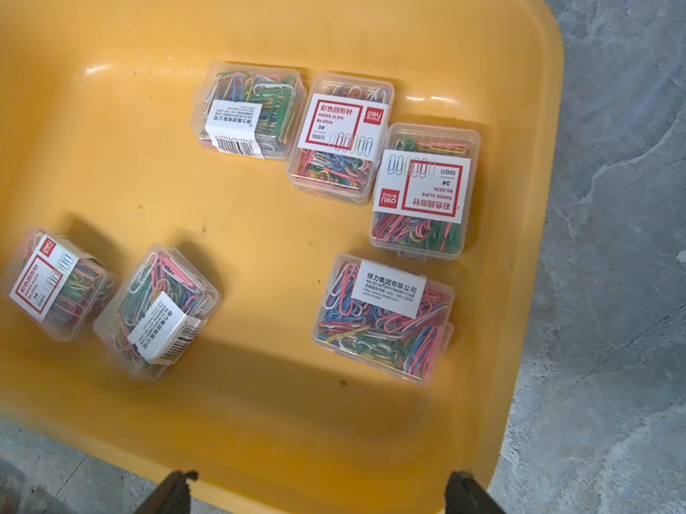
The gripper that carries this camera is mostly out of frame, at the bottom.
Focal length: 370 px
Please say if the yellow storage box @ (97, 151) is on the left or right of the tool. left
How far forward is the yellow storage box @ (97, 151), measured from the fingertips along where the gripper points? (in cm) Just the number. 23
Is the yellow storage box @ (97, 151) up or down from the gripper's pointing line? up
